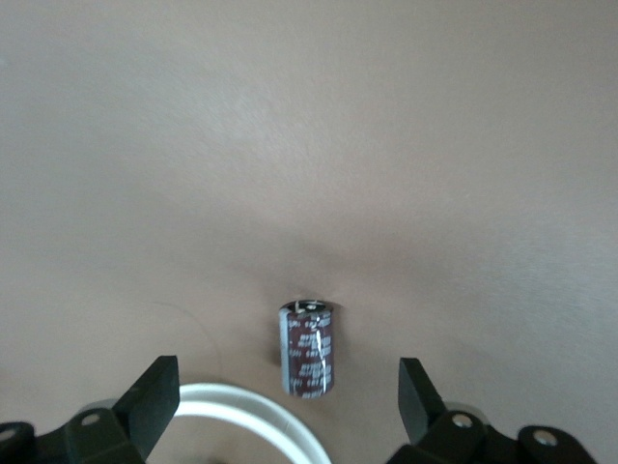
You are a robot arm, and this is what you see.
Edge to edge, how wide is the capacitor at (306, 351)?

28 millimetres, roughly.

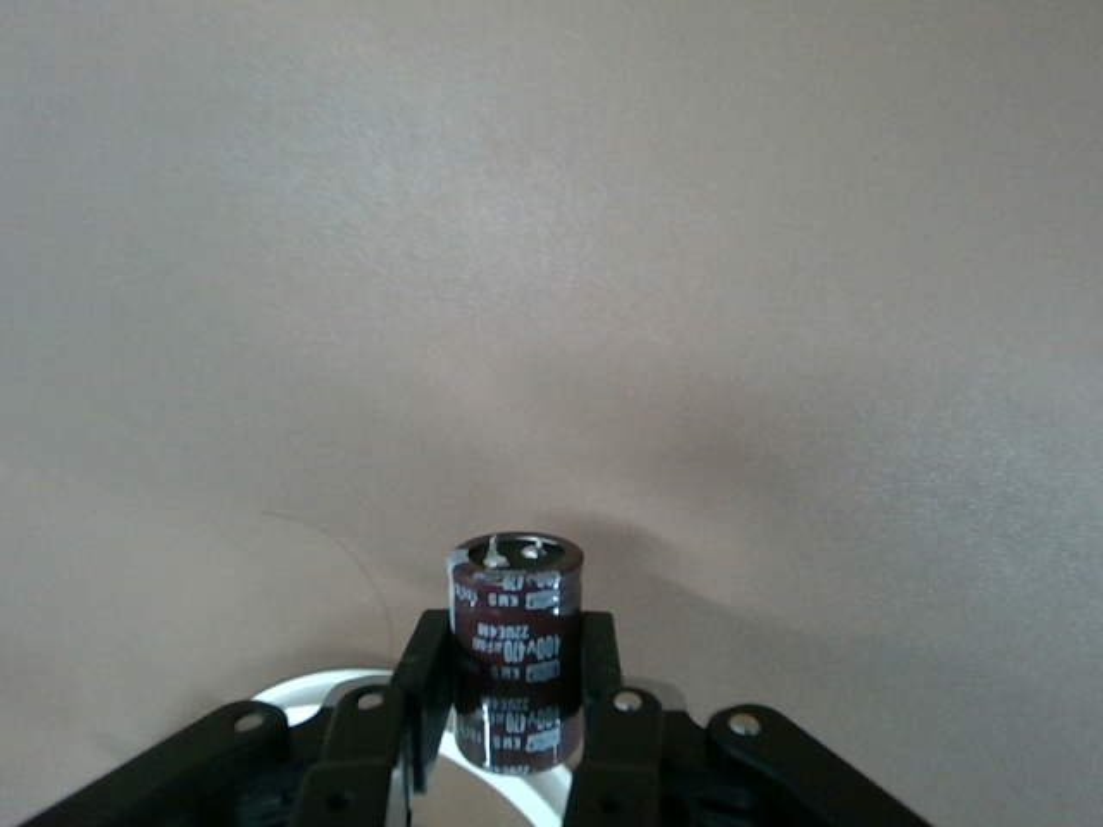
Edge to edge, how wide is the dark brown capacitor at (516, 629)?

27 millimetres, roughly.

